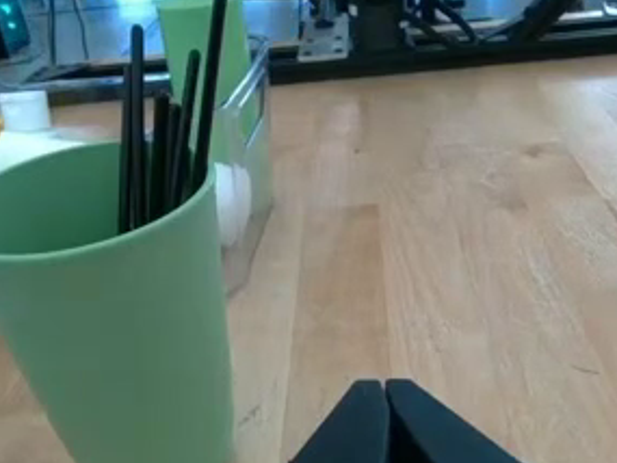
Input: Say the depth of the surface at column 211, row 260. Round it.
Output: Around 23 cm.
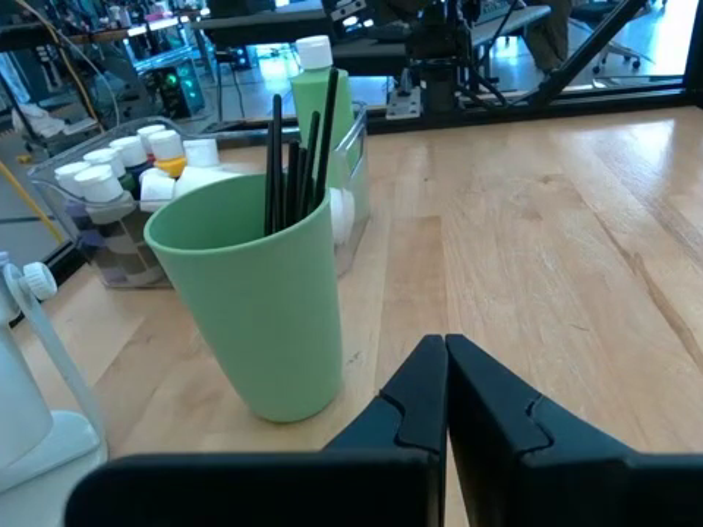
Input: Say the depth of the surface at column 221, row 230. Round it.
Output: Around 27 cm.
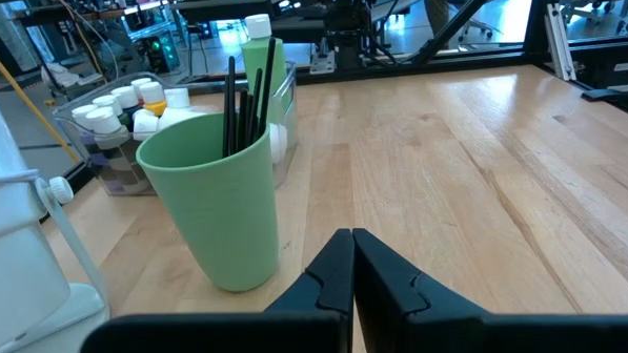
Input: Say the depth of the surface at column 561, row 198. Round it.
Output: Around 32 cm.
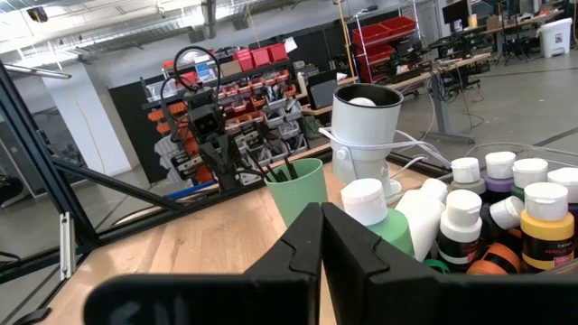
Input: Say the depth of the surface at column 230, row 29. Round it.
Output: Around 478 cm.
